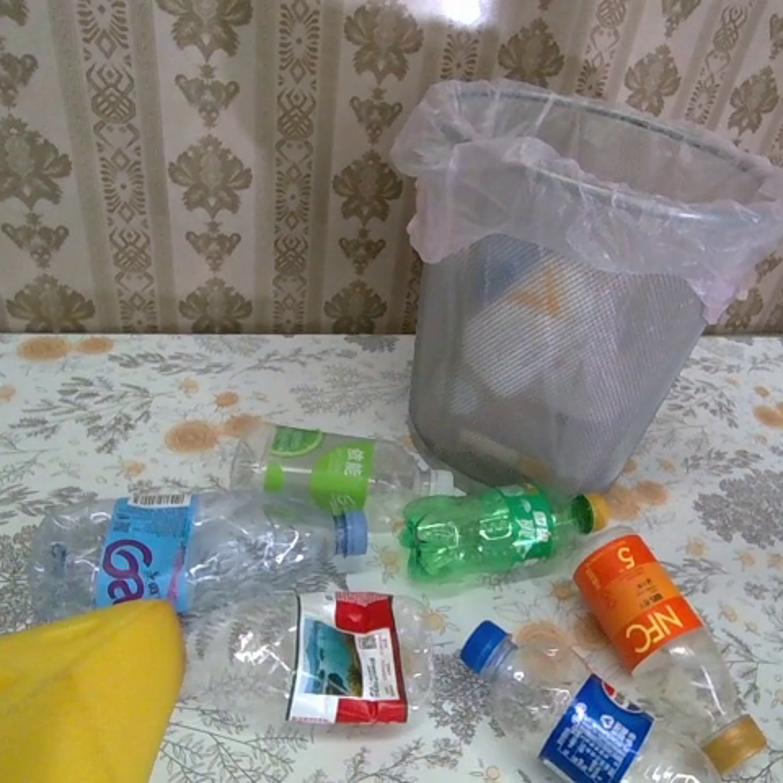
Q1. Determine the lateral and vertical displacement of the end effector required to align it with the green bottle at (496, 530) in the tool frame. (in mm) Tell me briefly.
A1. It's 5 mm to the right and 210 mm down.

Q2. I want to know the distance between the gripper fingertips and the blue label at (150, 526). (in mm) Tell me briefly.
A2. About 370 mm straight-line.

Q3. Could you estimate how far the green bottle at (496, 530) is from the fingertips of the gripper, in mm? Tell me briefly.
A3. Close to 358 mm.

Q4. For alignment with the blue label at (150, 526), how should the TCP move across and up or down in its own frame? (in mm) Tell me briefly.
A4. It's 212 mm to the left and 175 mm down.

